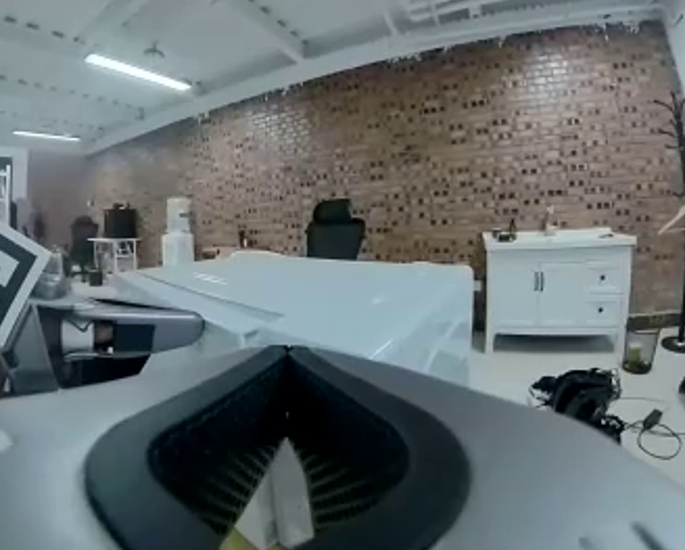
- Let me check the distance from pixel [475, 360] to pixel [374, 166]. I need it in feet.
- 5.9 feet
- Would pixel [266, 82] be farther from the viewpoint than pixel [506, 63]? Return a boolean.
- True
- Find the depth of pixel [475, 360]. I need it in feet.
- 7.3 feet
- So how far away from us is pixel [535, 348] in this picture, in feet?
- 7.3 feet
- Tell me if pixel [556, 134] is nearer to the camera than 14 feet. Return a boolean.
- True
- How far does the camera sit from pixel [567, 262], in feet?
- 6.6 feet
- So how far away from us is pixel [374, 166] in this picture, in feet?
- 9.1 feet
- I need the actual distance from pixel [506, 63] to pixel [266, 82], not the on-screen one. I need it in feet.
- 8.1 feet
